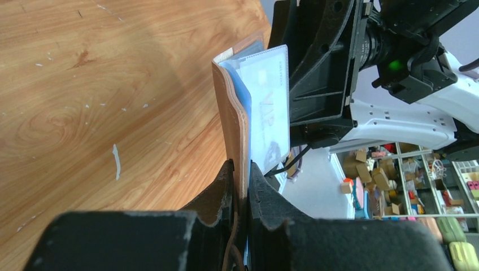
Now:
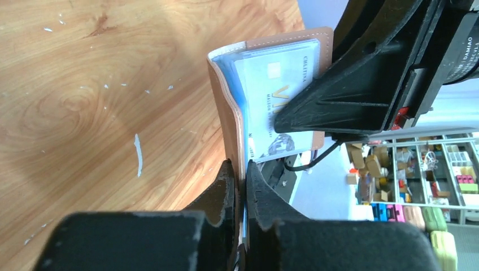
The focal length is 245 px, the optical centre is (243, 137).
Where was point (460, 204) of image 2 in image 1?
[475, 211]
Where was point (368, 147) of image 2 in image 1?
[373, 160]
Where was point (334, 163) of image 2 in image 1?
[324, 173]
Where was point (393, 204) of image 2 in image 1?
[406, 217]
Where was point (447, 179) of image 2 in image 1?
[458, 186]
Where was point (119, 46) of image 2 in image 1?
[98, 74]
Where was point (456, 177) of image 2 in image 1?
[467, 184]
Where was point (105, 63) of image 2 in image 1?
[86, 88]
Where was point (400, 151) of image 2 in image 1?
[406, 162]
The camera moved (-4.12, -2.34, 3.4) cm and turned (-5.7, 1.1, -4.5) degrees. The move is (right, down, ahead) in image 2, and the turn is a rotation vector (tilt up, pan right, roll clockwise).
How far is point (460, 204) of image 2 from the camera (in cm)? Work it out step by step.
In image 1: (475, 211)
Lens distortion: small
Corrected for the turn = (475, 211) rotated by (5.7, -1.1, 4.5) degrees = (455, 201)
Parallax in x = 455 − 460 = -5 px, too small to triangulate
Estimated depth ≈ 356.1 cm
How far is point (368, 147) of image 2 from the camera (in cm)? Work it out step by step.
In image 1: (373, 160)
Lens distortion: small
Corrected for the turn = (373, 160) rotated by (5.7, -1.1, 4.5) degrees = (365, 145)
Parallax in x = 365 − 368 = -3 px, too small to triangulate
Estimated depth ≈ 444.6 cm
